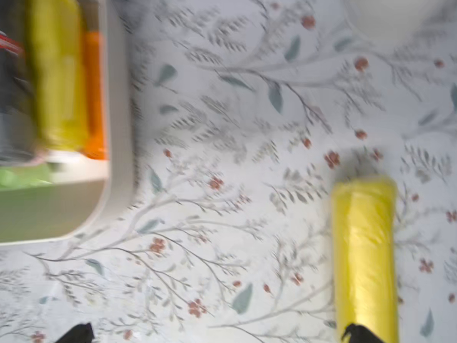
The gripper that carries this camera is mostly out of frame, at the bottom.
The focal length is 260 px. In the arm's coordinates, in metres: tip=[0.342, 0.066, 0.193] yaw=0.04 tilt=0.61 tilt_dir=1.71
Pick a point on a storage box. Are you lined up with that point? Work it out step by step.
Storage box: at (91, 191)
Where the gripper would land if lowered vertically: (235, 270)
Offset right in the picture ≈ -0.165 m
Offset up in the picture ≈ 0.080 m
Picture right, in the arm's axes = (cos(yaw), sin(yaw)) = (cos(0.04), sin(0.04)) = (0.999, 0.040)
Picture up, in the arm's axes = (-sin(yaw), cos(yaw)) = (-0.040, 0.999)
Move = offset right × picture right + offset up × picture up = -0.165 × (0.999, 0.040) + 0.080 × (-0.040, 0.999) = (-0.168, 0.073) m
Goal = tip + move = (0.342, 0.066) + (-0.168, 0.073) = (0.174, 0.139) m
Length of the move = √((-0.168)² + 0.073²) = 0.183 m
Lined up (within 0.02 m)? 0.183 ≥ 0.02, so no
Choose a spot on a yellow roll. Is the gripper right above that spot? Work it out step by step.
Yellow roll: at (362, 201)
Where the gripper would land if lowered vertically: (235, 270)
Offset right in the picture ≈ 0.116 m
Offset up in the picture ≈ 0.064 m
Picture right, in the arm's axes = (cos(yaw), sin(yaw)) = (cos(0.04), sin(0.04)) = (0.999, 0.040)
Picture up, in the arm's axes = (-sin(yaw), cos(yaw)) = (-0.040, 0.999)
Move = offset right × picture right + offset up × picture up = 0.116 × (0.999, 0.040) + 0.064 × (-0.040, 0.999) = (0.113, 0.069) m
Goal = tip + move = (0.342, 0.066) + (0.113, 0.069) = (0.455, 0.135) m
Length of the move = √(0.113² + 0.069²) = 0.132 m
Lined up (within 0.02 m)? 0.132 ≥ 0.02, so no
